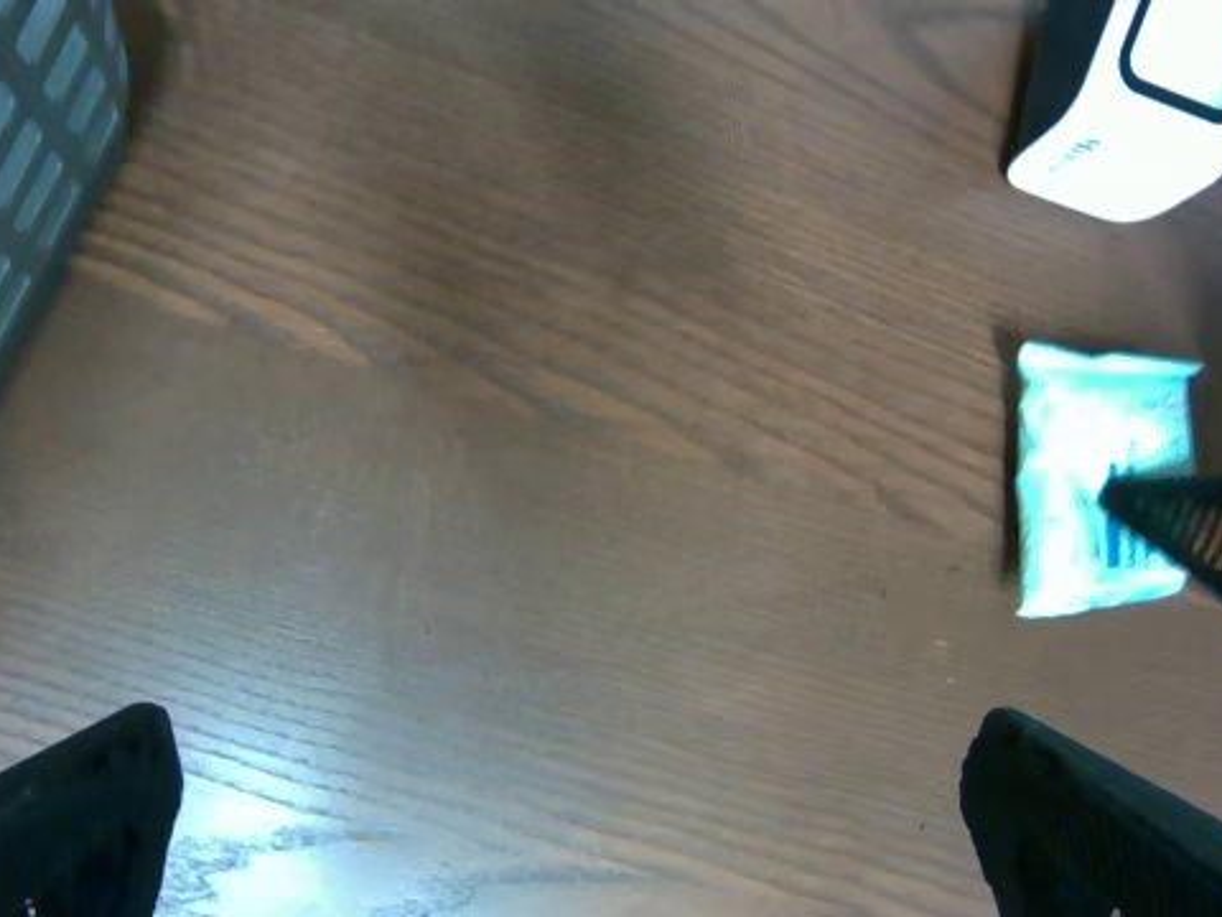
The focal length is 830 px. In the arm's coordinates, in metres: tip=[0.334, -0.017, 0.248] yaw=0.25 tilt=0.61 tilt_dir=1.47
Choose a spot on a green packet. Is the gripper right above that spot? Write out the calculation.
Green packet: pixel (1106, 429)
Going straight down, the gripper lands at: (419, 610)
Offset right in the image ≈ 0.334 m
Offset up in the image ≈ 0.087 m
Image right, in the arm's axes = (cos(yaw), sin(yaw)) = (cos(0.25), sin(0.25)) = (0.969, 0.247)
Image up, in the arm's axes = (-sin(yaw), cos(yaw)) = (-0.247, 0.969)
Move = offset right · image right + offset up · image up = 0.334 · (0.969, 0.247) + 0.087 · (-0.247, 0.969) = (0.302, 0.167) m
New position = tip + move = (0.334, -0.017) + (0.302, 0.167) = (0.636, 0.150) m
Length of the move = √(0.302² + 0.167²) = 0.345 m
Lined up (within 0.02 m)? 0.345 ≥ 0.02, so no
